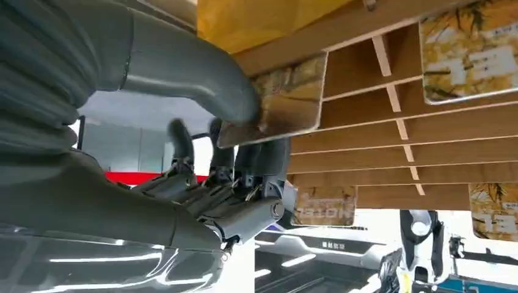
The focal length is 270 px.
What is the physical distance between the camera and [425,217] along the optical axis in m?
1.621
